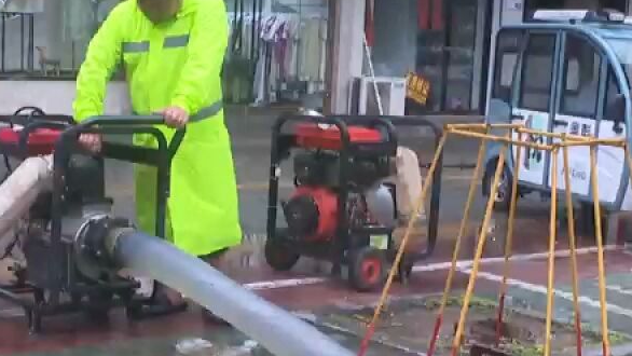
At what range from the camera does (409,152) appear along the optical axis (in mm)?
8484

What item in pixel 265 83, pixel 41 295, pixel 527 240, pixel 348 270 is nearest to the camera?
pixel 41 295

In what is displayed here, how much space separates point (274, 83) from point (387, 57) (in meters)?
3.00

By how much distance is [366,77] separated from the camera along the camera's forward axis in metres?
20.2

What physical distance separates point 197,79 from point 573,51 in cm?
572

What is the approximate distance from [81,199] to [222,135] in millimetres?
1132

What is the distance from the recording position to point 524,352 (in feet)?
23.1

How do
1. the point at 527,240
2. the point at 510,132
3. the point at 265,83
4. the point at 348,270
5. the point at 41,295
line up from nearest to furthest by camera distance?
the point at 510,132 < the point at 41,295 < the point at 348,270 < the point at 527,240 < the point at 265,83

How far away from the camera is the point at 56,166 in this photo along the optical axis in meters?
6.12

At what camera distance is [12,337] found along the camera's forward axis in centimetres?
650

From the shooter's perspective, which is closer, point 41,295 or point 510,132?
point 510,132

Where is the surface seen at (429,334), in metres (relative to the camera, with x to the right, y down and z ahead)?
(0.65, 0.90, 7.20)

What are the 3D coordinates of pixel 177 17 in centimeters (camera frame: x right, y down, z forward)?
(-76, -88, 689)

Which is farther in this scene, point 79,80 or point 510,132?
point 79,80

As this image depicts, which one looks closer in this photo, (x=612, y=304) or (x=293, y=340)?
(x=293, y=340)

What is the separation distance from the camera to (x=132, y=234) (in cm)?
624

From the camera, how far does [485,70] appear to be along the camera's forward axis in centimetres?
2313

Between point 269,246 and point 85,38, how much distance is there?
966 centimetres

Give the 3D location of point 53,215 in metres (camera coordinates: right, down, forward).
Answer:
(-1.32, 0.18, 6.19)

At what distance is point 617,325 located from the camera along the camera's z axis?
7.96 metres

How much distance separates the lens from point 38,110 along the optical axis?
719 cm

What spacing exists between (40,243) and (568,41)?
6.52 m

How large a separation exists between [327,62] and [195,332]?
13.6 meters
